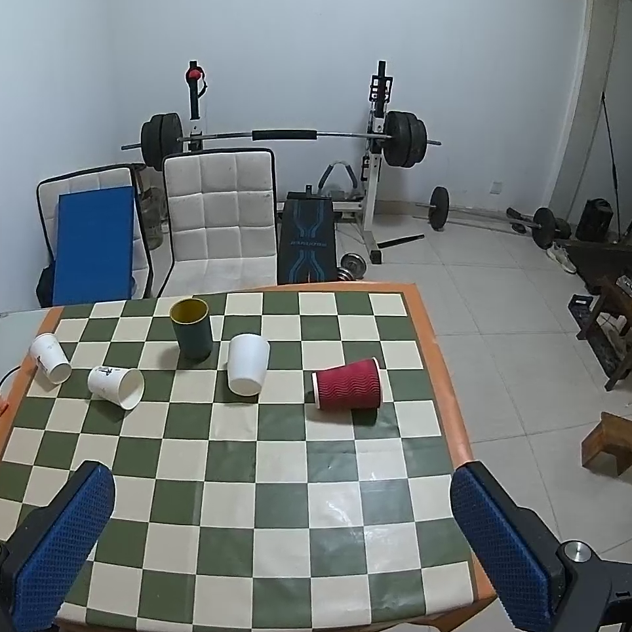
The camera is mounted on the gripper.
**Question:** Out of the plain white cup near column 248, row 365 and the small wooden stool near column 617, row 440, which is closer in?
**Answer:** the plain white cup

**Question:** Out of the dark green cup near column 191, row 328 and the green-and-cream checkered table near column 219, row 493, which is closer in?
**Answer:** the green-and-cream checkered table

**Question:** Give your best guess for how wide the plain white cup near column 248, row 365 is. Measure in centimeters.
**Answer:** about 7.3 cm

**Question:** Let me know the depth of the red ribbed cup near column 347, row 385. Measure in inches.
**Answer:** about 25.0 in

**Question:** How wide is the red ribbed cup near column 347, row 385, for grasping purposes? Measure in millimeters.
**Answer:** about 70 mm

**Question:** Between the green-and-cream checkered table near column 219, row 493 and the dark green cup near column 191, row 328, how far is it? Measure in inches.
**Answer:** about 11.2 in

